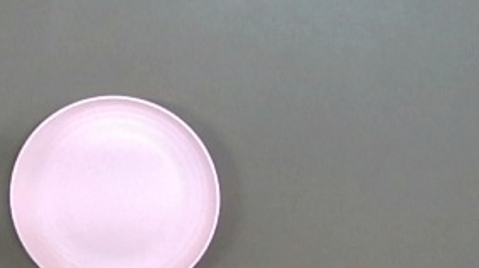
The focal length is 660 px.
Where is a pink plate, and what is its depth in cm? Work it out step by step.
Position in the image: (115, 182)
Endpoints: (10, 198), (218, 198)
Span in pixels = 218 − 10 = 208 px
True span ≈ 19.6 cm
Distance from the camera = focal length × true span ÷ span in pixels = 660 × 19.6 ÷ 208 = 62.2 cm
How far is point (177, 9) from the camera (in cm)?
61.4
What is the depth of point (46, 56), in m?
0.618
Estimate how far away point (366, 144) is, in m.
0.642
